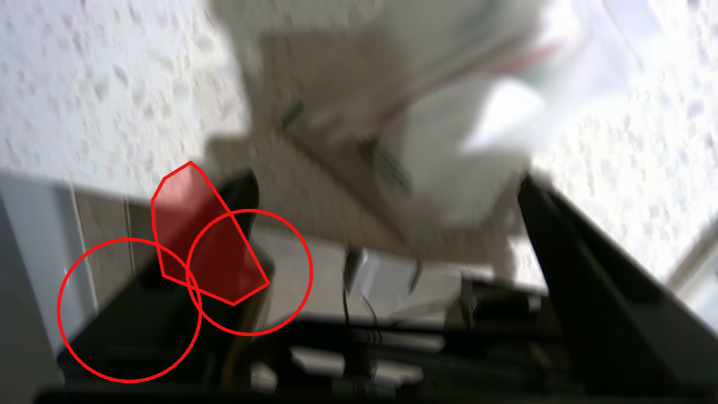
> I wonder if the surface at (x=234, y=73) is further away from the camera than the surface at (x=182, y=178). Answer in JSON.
{"result": false}
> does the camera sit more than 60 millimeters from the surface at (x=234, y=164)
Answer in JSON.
{"result": true}
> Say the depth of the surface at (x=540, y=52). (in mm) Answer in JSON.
{"result_mm": 107}
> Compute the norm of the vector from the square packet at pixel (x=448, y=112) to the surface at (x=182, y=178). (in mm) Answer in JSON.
{"result_mm": 99}
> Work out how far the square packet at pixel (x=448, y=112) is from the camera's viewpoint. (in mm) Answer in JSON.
{"result_mm": 118}
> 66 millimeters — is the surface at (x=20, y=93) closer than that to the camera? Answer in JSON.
{"result": false}
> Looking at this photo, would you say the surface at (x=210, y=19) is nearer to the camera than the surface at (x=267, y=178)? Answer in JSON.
{"result": true}
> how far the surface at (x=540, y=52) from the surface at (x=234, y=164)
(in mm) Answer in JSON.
{"result_mm": 107}
